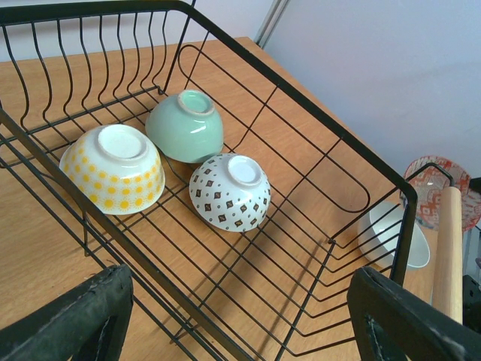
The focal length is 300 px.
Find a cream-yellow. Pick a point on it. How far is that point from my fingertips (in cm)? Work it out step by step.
Where the fingertips would meet: at (240, 282), depth: about 9.5 cm
Cream-yellow: at (113, 167), depth: about 31.0 cm
Ahead = object depth - fingertip depth = 31.0 - 9.5 = 21.5 cm
Right of the fingertips: about -13.3 cm
Down from the fingertips: about -4.5 cm
Distance = sqrt(ahead^2 + right^2 + down^2) = sqrt(21.5^2 + (-13.3)^2 + (-4.5)^2) = 25.7 cm
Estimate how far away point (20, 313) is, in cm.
26.1
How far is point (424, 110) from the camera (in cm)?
67.8
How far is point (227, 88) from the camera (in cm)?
61.9
